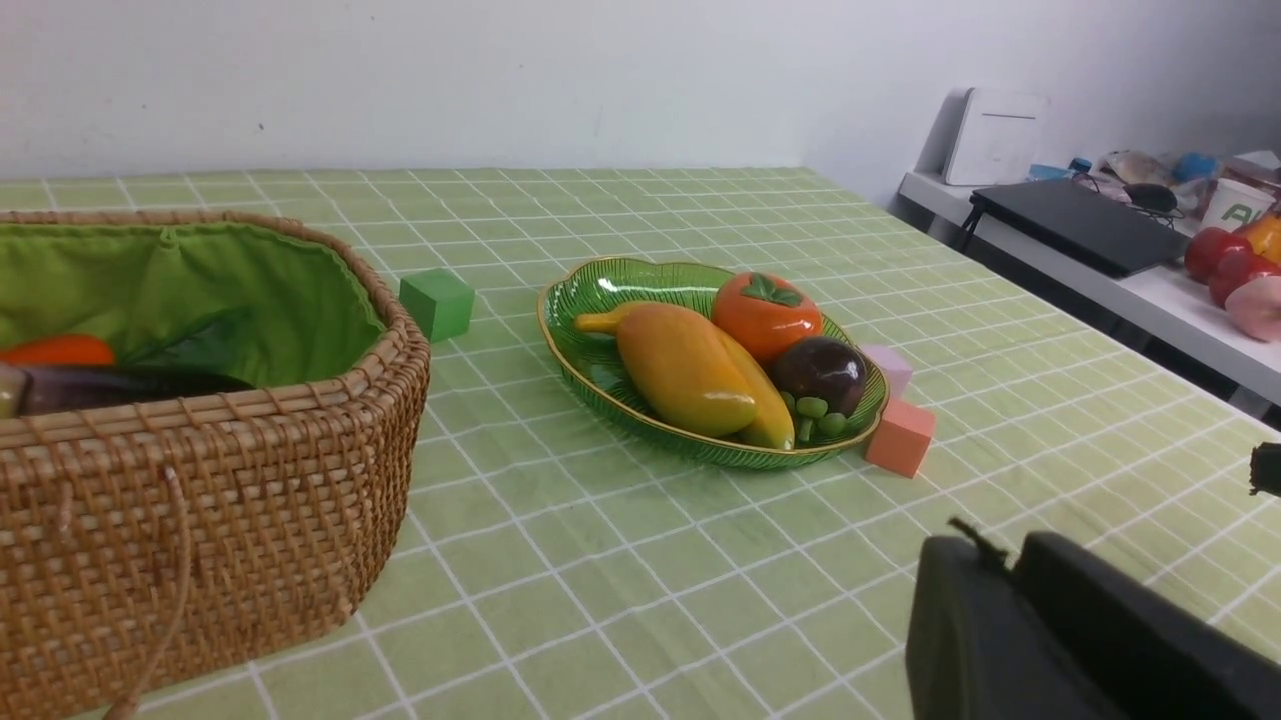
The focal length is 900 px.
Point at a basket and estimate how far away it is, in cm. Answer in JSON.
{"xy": [199, 500], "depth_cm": 30.6}
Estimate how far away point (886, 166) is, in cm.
124.0
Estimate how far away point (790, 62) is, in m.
1.013
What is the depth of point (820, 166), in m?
1.158
